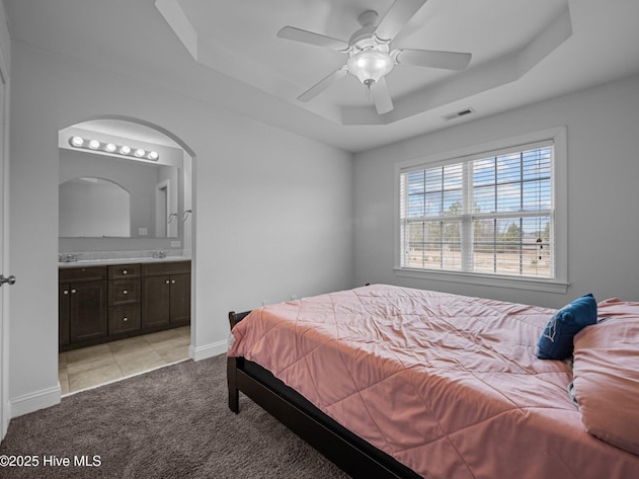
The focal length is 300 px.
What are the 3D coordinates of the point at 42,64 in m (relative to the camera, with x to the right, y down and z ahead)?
(-1.98, -1.25, 2.16)

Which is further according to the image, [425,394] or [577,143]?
[577,143]

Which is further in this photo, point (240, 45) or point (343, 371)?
point (240, 45)

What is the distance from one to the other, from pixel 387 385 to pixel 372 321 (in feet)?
2.17

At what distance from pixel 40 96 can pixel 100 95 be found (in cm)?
38

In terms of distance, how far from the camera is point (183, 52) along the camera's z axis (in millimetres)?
2222

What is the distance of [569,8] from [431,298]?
6.84ft

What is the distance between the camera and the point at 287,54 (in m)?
2.55

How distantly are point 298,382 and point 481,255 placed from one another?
2.74 metres

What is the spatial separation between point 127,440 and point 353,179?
3.97 meters

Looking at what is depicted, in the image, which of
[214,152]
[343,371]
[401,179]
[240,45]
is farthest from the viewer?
[401,179]

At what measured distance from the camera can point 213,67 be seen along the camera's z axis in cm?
242

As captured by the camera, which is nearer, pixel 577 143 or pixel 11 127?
pixel 11 127

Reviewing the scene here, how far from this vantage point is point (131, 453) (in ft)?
5.52

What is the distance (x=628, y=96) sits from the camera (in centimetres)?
250

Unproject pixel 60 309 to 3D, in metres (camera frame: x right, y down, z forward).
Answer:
(-2.67, 0.72, 3.11)

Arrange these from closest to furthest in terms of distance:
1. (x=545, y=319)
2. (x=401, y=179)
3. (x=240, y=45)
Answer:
1. (x=545, y=319)
2. (x=240, y=45)
3. (x=401, y=179)

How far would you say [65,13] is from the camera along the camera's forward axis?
6.11ft

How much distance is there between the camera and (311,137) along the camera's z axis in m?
4.01

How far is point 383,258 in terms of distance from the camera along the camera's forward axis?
428 centimetres

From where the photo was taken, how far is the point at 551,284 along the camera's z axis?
9.50 feet

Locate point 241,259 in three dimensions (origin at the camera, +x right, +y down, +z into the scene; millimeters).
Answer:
(-865, 225, 3342)

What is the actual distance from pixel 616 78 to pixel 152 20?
361 cm
